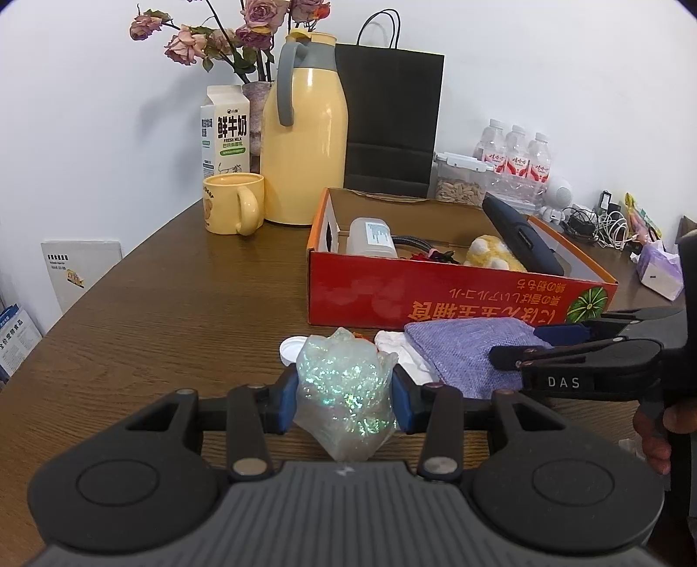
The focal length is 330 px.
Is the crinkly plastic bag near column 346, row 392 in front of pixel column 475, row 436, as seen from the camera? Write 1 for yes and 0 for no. 1
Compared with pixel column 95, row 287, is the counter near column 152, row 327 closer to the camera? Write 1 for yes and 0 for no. 1
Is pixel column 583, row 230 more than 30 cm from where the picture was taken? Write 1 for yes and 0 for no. 1
